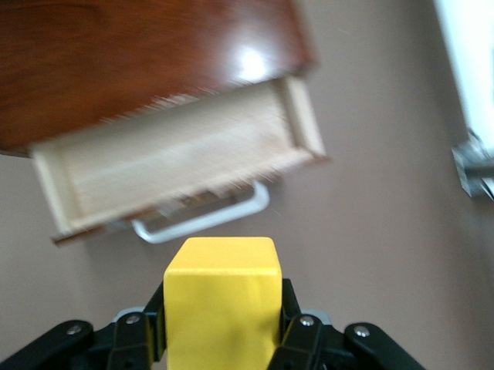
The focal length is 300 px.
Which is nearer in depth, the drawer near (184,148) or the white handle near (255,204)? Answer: the drawer
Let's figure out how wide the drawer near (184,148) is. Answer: about 11.7 centimetres
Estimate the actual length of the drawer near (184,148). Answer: about 33.7 centimetres
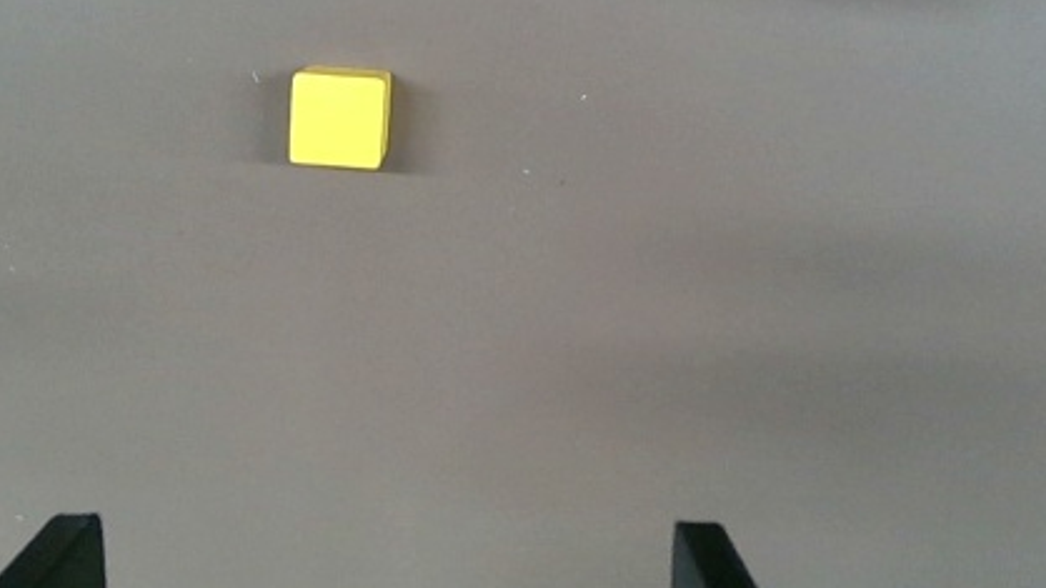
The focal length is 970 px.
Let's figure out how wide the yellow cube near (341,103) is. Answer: about 5.2 centimetres
